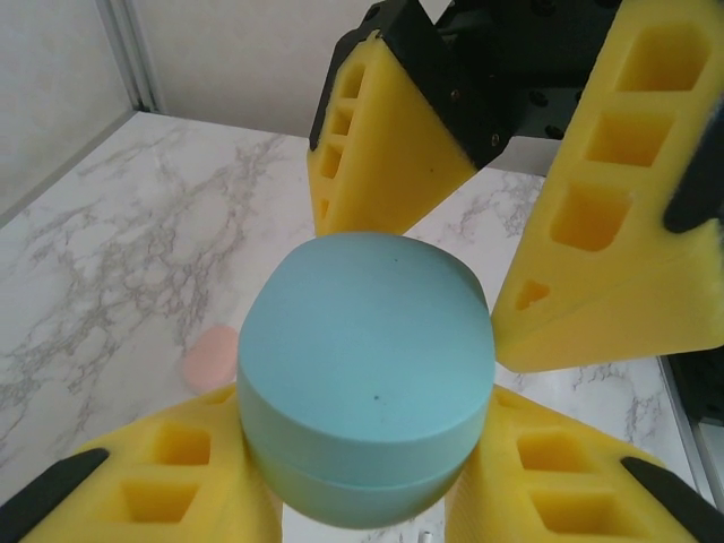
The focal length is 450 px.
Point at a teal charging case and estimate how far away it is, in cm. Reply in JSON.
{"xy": [368, 353], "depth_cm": 6.3}
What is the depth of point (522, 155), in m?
0.682
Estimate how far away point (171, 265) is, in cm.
47.0
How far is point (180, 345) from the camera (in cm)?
40.3
